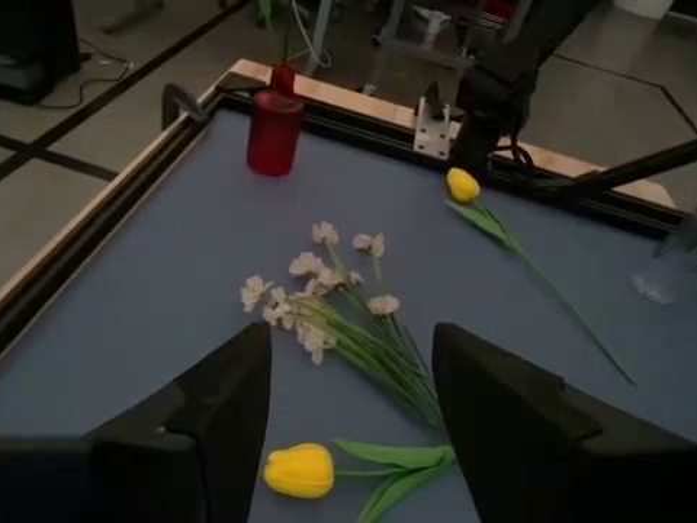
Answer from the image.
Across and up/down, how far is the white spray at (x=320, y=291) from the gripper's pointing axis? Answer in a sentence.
Move the gripper 0.7 cm to the left and 11.8 cm down.

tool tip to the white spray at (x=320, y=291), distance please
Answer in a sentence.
It measures 33.4 cm.

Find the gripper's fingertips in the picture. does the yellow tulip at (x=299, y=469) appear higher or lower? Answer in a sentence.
In the picture, the yellow tulip at (x=299, y=469) appears lower than the gripper's fingertips.

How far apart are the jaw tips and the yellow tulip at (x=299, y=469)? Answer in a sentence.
That's about 22.6 cm.

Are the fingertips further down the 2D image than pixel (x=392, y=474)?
No.

